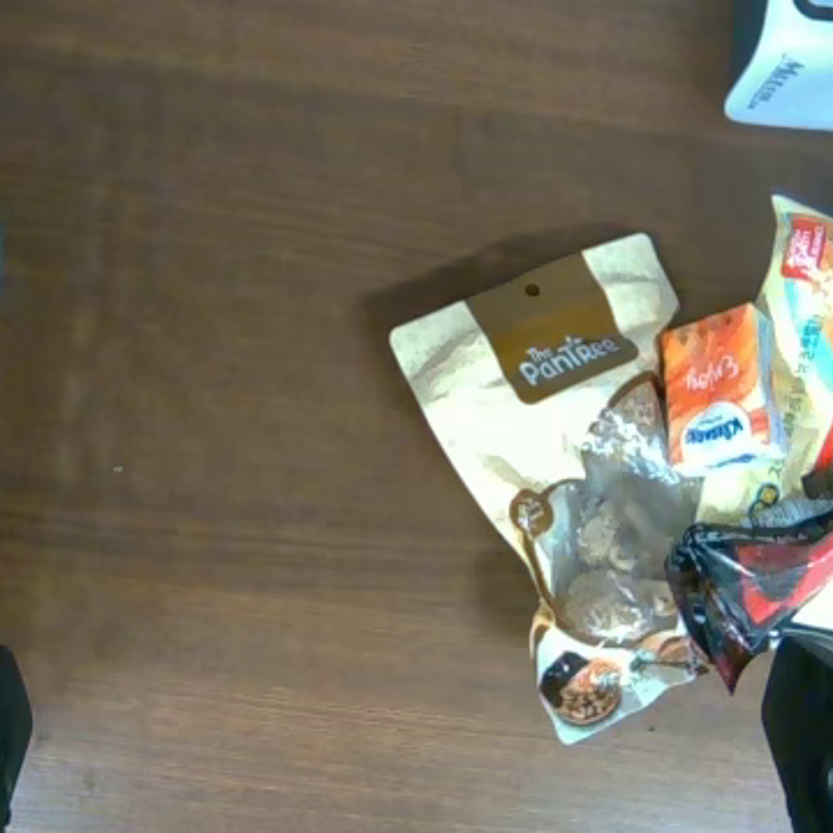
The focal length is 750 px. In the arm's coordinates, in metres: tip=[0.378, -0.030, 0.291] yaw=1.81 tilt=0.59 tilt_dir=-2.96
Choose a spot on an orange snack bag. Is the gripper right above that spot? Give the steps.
Orange snack bag: pixel (716, 350)
Where the gripper would land: (375, 555)
Gap right in the image ≈ 0.163 m
Gap up in the image ≈ 0.102 m
Image right, in the arm's axes = (cos(yaw), sin(yaw)) = (cos(1.81), sin(1.81)) = (-0.237, 0.972)
Image up, in the arm's axes = (-sin(yaw), cos(yaw)) = (-0.972, -0.237)
Move = gap right × image right + gap up × image up = 0.163 × (-0.237, 0.972) + 0.102 × (-0.972, -0.237) = (-0.138, 0.134) m
Goal = tip + move = (0.378, -0.030) + (-0.138, 0.134) = (0.240, 0.104) m
Length of the move = √((-0.138)² + 0.134²) = 0.192 m
Lined up (within 0.02 m)? 0.192 ≥ 0.02, so no
